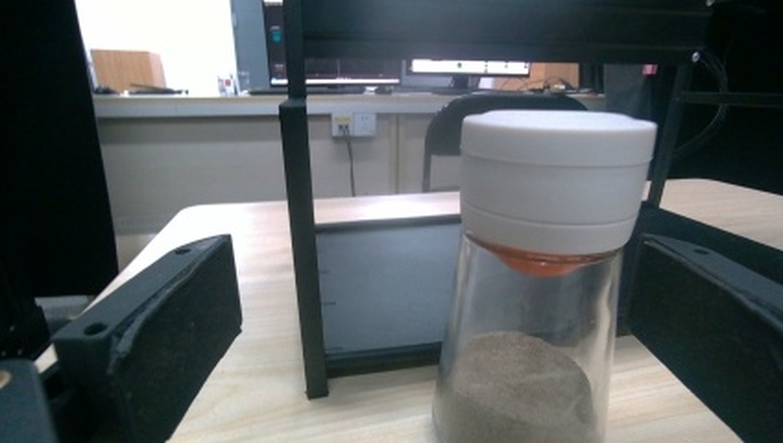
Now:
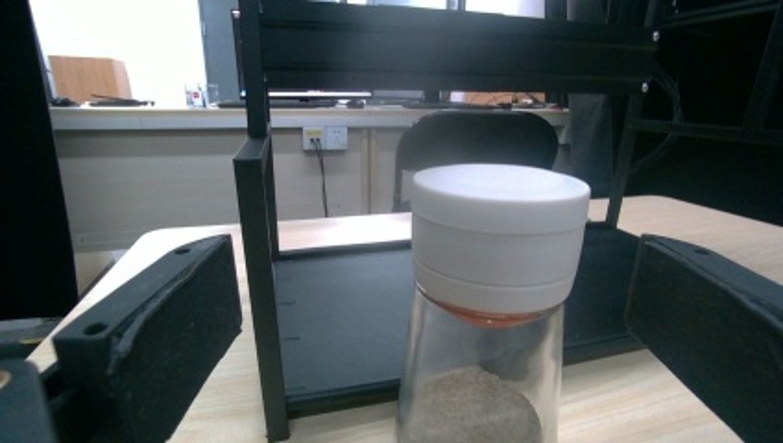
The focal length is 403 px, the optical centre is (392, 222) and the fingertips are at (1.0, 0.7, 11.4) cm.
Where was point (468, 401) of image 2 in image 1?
[511, 361]
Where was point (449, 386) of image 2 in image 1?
[492, 346]
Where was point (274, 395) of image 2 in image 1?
[314, 354]
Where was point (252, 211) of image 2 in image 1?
[296, 168]
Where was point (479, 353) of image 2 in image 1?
[524, 309]
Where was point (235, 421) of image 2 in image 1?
[275, 378]
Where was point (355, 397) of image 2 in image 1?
[394, 359]
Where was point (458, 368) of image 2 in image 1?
[500, 331]
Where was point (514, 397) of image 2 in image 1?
[560, 359]
